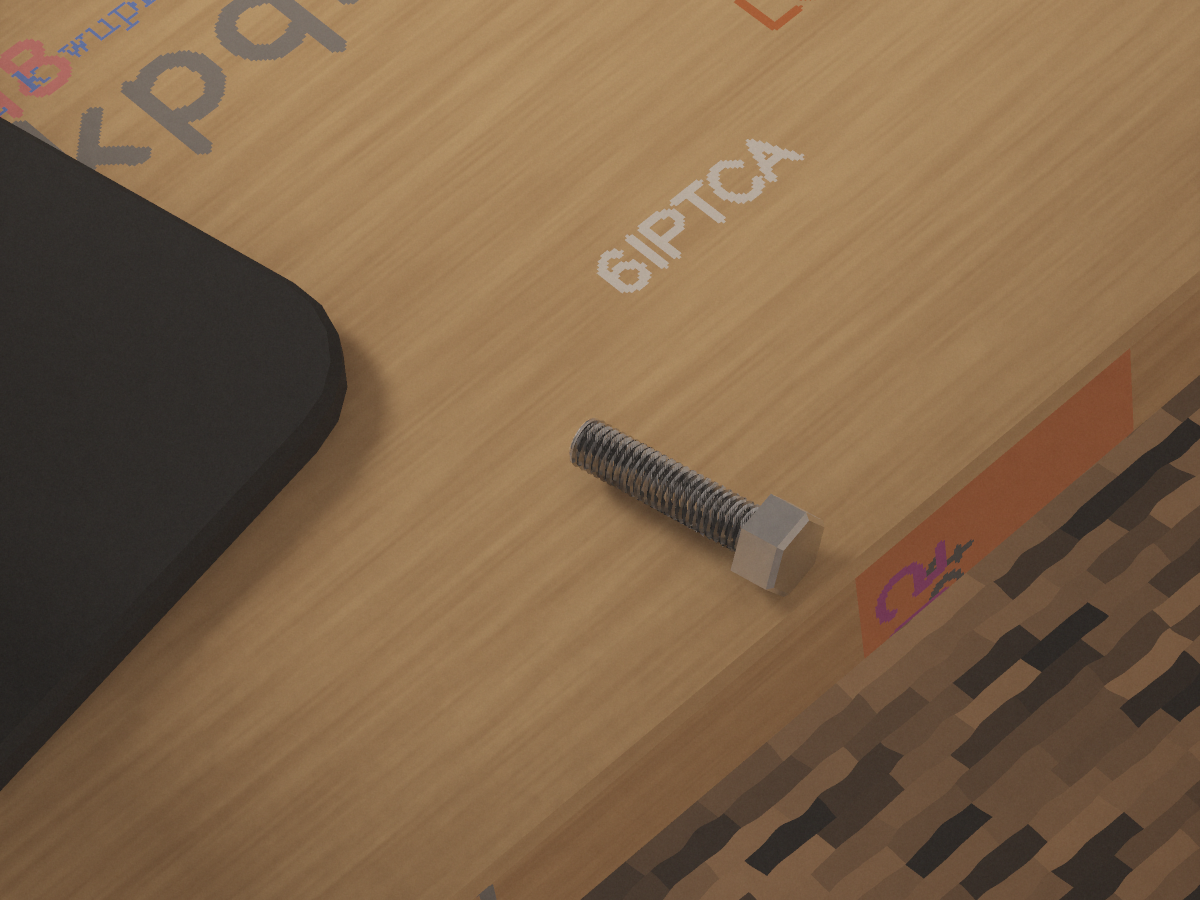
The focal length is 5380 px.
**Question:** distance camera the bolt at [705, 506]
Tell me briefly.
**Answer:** In this image, the depth of the bolt at [705, 506] is roughly 970 mm.

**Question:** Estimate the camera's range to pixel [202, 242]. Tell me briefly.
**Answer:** The distance between the lens and pixel [202, 242] is 1021 mm.

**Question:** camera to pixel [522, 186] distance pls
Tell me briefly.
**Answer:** In this image, the depth of pixel [522, 186] is roughly 1034 mm.

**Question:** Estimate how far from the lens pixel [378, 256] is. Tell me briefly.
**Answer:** Pixel [378, 256] lies at roughly 1027 mm from the camera.

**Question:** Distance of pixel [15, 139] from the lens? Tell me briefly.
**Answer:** The camera sees pixel [15, 139] at a depth of 1041 mm.

